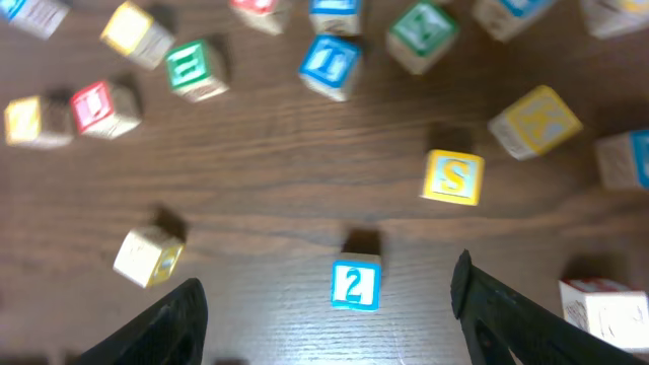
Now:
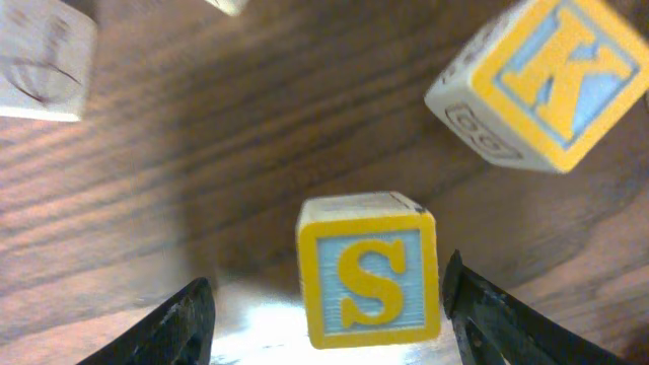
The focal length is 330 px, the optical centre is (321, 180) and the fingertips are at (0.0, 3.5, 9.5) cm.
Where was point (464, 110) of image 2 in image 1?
[501, 128]
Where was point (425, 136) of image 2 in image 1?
[486, 140]
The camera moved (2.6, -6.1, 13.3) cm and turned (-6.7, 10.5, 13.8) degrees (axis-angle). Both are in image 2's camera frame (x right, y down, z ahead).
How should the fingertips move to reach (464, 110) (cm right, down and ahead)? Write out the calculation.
Same point in image 1: (501, 128)
Lens distortion: small
Without the rotation = (501, 128) rotated by (6.7, -10.5, -13.8) degrees = (413, 60)
Shift in x = 413 - 464 = -51 px
Pixels from centre = 413 - 321 = 92 px
Depth = (focal length * move right - pixels from centre * move ahead) / shift = (330 * 2.6 - 92 * 13.3) / (-51) = (858 - 1223.6) / (-51) = -365.6 / (-51) = 7.2 cm
Right of the camera = (x - centre x) * depth / focal length = (464 - 321) * 7.2 / 330 = 3.1 cm
Down from the camera = (y - centre y) * depth / focal length = (110 - 180) * 7.2 / 330 = -1.5 cm
Offset = (right, down, depth) - fingertips = (3.1, -1.5, 7.2) - (0.0, 3.5, 9.5) = (3.1, -5.0, -2.3) cm
Is that point where the fingertips would close? no
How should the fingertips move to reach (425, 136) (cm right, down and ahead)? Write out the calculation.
Same point in image 1: (486, 140)
Lens distortion: small
Without the rotation = (486, 140) rotated by (6.7, -10.5, -13.8) degrees = (402, 74)
Shift in y = 74 - 136 = -62 px
Pixels from centre = 74 - 180 = -106 px
Depth = (focal length * move down - pixels from centre * move ahead) / shift = (330 * (-6.1) - (-106) * 13.3) / (-62) = (-2013 - (-1409.8)) / (-62) = -603.2 / (-62) = 9.7 cm
Right of the camera = (x - centre x) * depth / focal length = (425 - 321) * 9.7 / 330 = 3.1 cm
Down from the camera = (y - centre y) * depth / focal length = (136 - 180) * 9.7 / 330 = -1.3 cm
Offset = (right, down, depth) - fingertips = (3.1, -1.3, 9.7) - (0.0, 3.5, 9.5) = (3.1, -4.8, 0.2) cm
Is that point where the fingertips would close? no
